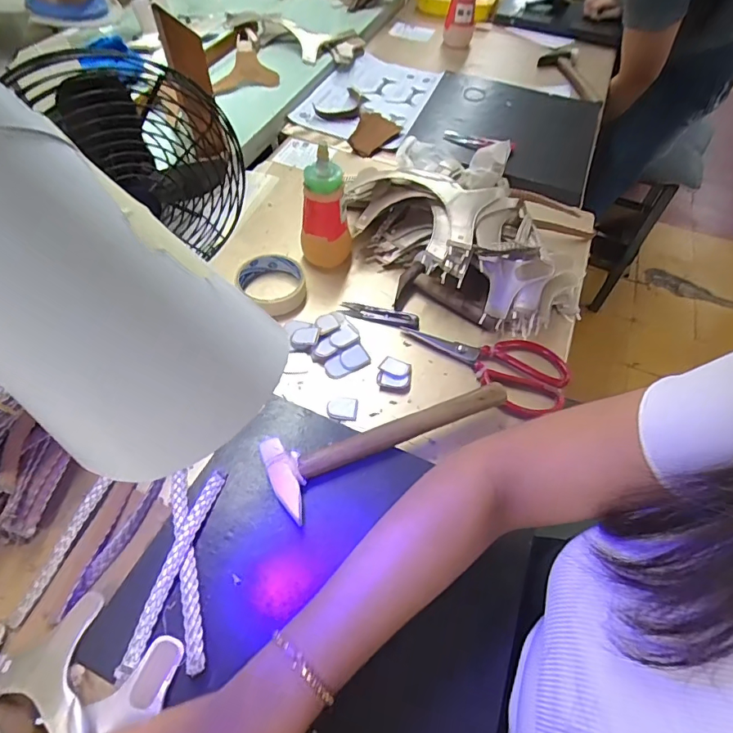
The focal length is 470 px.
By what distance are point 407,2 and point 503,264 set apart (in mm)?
1026

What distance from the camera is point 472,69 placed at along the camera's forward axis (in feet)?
3.538

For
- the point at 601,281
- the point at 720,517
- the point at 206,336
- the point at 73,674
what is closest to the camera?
the point at 206,336

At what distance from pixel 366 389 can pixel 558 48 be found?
98.8 centimetres

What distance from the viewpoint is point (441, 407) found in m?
0.476

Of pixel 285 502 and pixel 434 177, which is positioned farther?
pixel 434 177

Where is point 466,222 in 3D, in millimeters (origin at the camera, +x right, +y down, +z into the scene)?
(117, -168, 552)

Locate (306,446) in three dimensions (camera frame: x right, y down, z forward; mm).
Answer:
(-58, 77, 456)

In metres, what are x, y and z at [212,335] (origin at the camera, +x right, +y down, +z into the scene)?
(-0.054, -0.011, 0.167)

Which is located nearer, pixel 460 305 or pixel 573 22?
pixel 460 305

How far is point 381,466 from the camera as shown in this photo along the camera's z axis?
454mm

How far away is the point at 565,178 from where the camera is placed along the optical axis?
3.320ft

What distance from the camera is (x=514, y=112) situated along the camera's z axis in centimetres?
86.5

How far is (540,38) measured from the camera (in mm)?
1067

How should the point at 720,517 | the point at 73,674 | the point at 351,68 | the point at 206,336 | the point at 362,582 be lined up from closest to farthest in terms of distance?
the point at 206,336 < the point at 720,517 < the point at 362,582 < the point at 73,674 < the point at 351,68

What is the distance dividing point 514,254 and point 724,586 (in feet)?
1.443

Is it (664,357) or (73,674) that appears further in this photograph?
(664,357)

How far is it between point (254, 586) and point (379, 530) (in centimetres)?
13.4

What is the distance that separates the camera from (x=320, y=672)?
28.6 cm

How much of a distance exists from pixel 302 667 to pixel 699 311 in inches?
69.41

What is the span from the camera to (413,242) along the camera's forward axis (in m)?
0.622

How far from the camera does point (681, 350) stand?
151.3 centimetres

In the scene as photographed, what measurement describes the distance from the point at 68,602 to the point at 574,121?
1.064 metres
